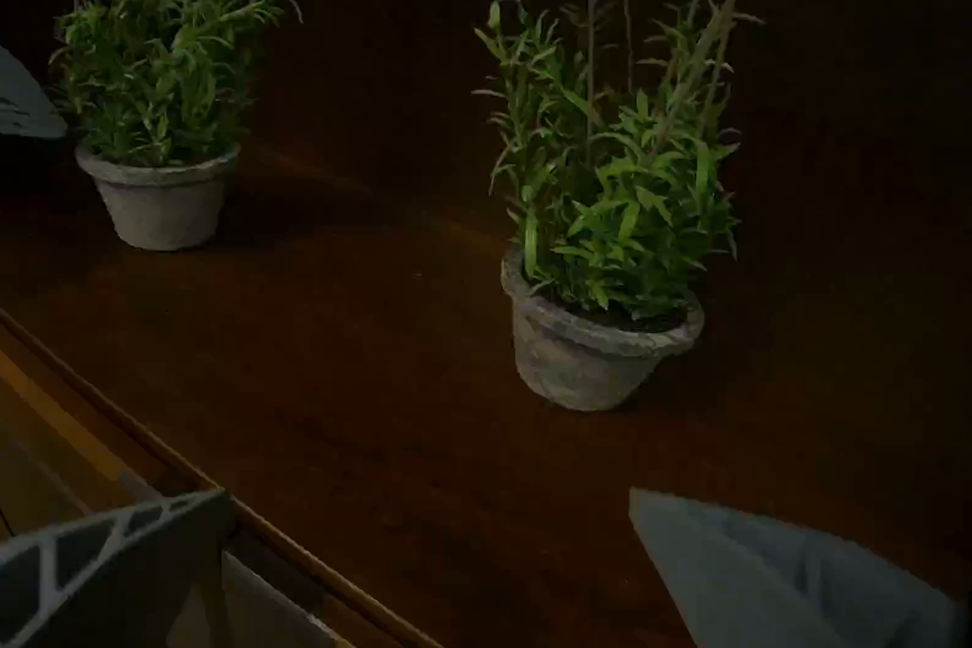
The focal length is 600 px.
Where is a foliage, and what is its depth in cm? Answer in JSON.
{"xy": [154, 61], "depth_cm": 31.3}
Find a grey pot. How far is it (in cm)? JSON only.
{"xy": [575, 362], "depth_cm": 27.8}
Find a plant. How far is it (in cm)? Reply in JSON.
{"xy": [618, 205], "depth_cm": 23.5}
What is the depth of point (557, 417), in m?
0.30
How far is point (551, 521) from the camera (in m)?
0.24
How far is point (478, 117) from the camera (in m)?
0.41
